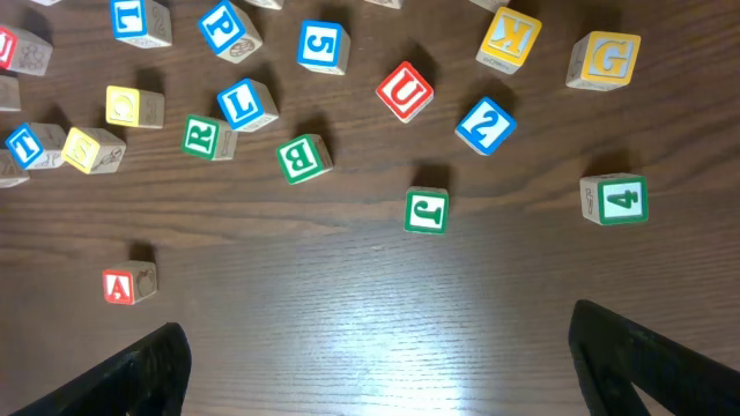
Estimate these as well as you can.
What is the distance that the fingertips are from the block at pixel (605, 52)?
0.247 meters

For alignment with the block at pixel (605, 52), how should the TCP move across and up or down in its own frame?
right 0.151 meters; up 0.062 meters

